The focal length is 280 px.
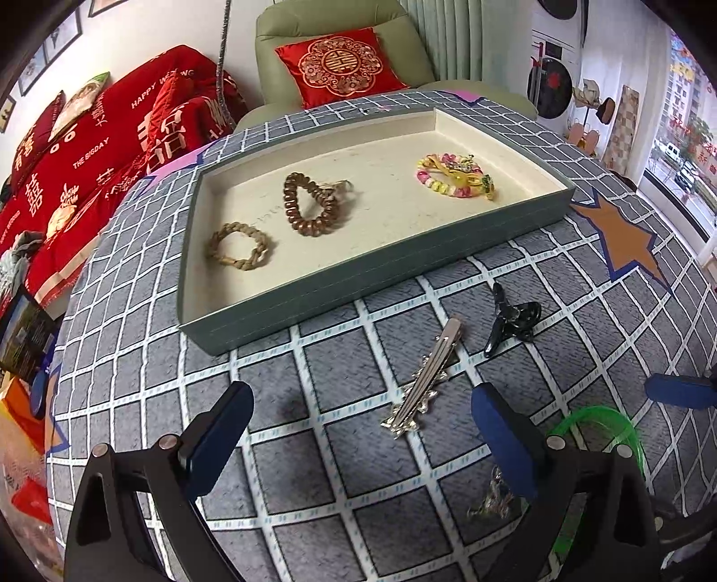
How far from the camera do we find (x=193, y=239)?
0.173m

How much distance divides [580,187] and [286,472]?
361 millimetres

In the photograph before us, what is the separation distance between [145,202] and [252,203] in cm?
24.9

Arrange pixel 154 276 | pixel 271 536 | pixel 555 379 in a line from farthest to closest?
pixel 154 276, pixel 555 379, pixel 271 536

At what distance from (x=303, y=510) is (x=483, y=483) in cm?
8.1

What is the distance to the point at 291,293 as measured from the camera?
0.129 m

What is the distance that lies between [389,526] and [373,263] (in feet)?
0.406

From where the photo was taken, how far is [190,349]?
0.149 metres

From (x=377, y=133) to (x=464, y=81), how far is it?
35.85 inches

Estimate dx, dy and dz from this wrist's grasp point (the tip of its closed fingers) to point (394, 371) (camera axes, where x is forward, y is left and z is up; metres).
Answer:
(0.001, -0.016, 0.003)

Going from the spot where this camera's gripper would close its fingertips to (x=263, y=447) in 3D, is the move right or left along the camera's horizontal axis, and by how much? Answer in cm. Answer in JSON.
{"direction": "left", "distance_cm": 4.7}

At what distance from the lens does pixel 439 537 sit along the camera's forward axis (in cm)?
8.3

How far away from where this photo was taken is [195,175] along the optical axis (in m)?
0.312

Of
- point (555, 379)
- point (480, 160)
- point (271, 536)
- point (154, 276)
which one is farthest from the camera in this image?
point (480, 160)

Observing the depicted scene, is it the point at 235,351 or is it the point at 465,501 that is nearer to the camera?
the point at 465,501

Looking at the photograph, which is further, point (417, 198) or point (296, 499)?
point (417, 198)

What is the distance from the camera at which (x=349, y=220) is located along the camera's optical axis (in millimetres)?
193

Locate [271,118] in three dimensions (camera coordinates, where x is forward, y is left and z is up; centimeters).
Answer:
(60.4, 24.8, 51.7)

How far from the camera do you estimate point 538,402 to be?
111mm

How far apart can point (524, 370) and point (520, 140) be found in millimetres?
337

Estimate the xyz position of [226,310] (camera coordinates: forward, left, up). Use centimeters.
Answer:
(12.0, 6.4, -0.2)

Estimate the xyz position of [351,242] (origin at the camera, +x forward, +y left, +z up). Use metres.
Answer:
(0.179, 0.007, 0.042)

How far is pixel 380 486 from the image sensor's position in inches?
3.97

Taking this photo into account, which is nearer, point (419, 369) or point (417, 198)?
point (419, 369)

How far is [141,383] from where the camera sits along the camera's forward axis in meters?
0.137

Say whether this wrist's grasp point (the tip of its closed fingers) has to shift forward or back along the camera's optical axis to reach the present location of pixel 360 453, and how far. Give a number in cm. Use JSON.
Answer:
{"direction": "back", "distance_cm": 2.0}

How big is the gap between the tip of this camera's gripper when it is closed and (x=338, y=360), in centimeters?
1.5
